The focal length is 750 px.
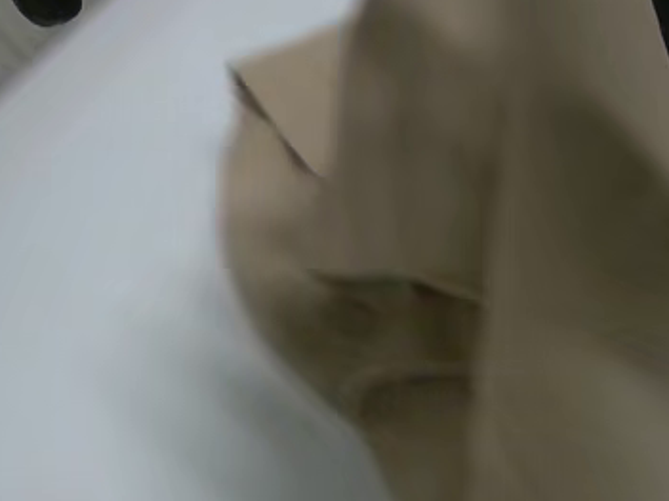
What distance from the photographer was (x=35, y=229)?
1.353 feet

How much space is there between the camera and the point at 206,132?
1.265 ft

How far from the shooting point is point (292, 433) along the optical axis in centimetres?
23.2

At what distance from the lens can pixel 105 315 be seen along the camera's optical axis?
32.0cm

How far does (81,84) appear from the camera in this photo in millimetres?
542

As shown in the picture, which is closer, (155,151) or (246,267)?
(246,267)

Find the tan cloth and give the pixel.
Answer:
(568, 349)

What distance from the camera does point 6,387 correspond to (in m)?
0.32

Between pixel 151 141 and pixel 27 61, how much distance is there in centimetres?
31.0

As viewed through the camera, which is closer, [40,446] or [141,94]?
[40,446]

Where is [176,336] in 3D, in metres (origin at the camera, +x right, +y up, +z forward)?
(-0.060, -0.032, 0.287)

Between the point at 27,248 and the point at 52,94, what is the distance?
205 mm

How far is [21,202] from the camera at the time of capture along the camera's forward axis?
447mm

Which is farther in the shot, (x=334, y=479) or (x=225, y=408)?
(x=225, y=408)

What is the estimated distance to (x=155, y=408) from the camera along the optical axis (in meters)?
0.27

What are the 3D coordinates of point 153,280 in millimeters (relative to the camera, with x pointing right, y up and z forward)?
(-76, -12, 319)

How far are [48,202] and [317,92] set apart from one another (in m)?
0.18

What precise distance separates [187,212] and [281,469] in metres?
0.15
